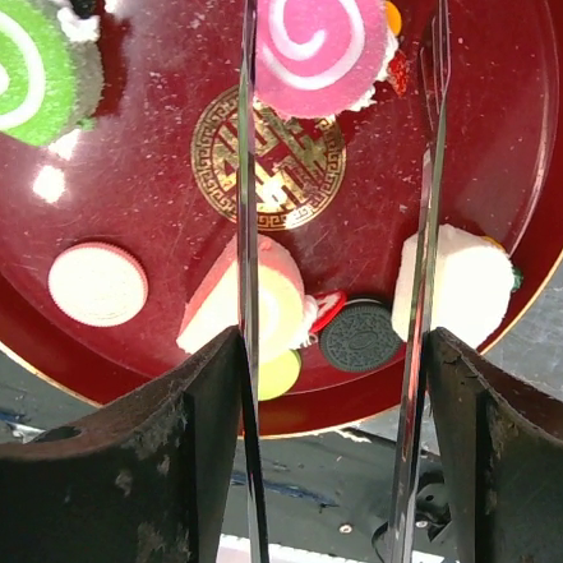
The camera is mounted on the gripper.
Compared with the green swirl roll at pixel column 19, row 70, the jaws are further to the right in the image.
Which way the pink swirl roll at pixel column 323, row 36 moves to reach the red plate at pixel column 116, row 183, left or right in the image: left.
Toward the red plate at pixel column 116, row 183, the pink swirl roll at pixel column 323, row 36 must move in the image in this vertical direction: down.
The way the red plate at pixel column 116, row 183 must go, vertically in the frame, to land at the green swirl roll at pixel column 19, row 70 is up.
